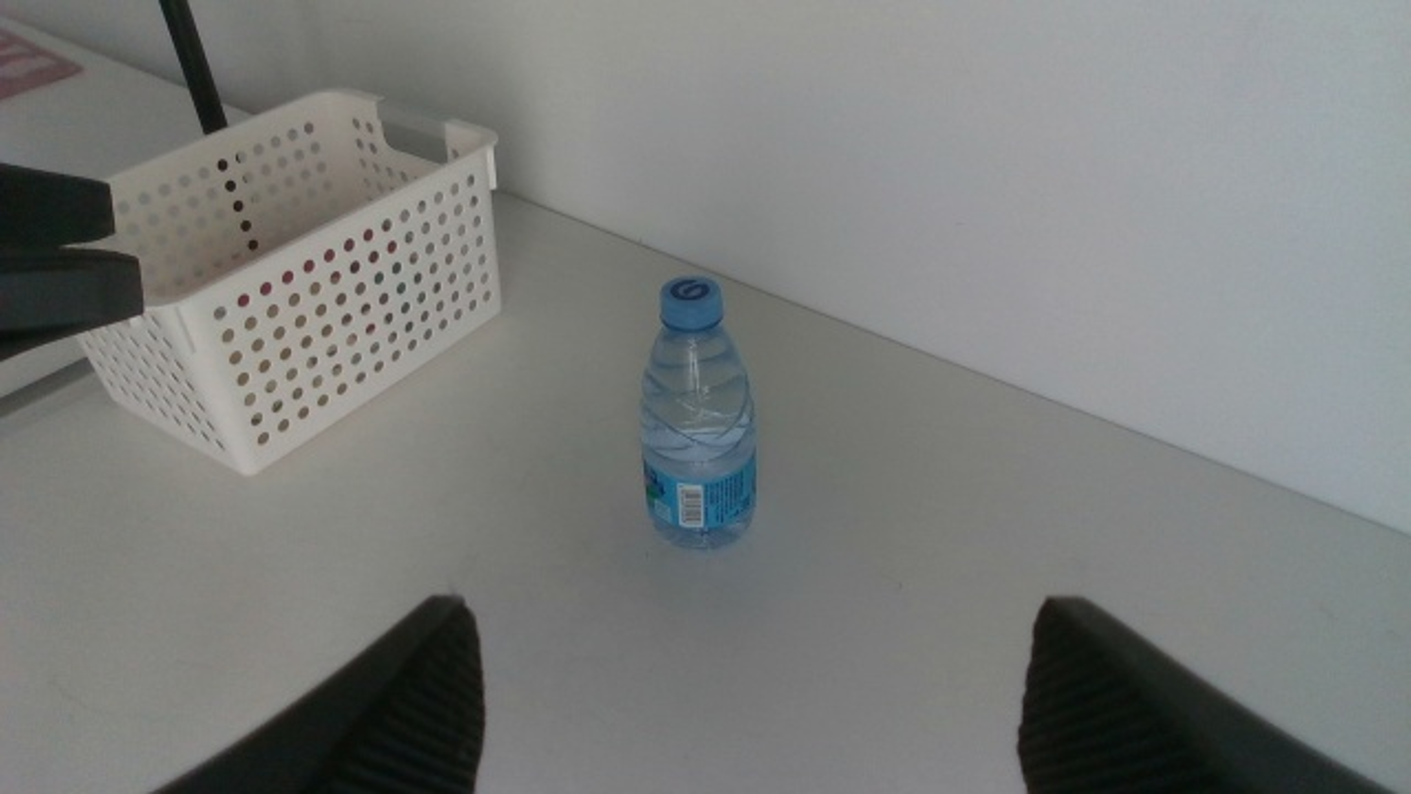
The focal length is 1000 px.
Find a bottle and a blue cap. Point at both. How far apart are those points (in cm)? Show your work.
Bottle: at (697, 404), depth ≈ 50.2 cm
Blue cap: at (693, 305), depth ≈ 48.3 cm
Offset in the image plane ≈ 4.8 cm
Depth offset = 50.2 - 48.3 = 1.9 cm
Distance = √(offset in the image plane² + depth offset²) = √(4.8² + 1.9²) = 5.2 cm
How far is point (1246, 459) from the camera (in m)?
0.613
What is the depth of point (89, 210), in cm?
40.4
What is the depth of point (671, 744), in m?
0.485
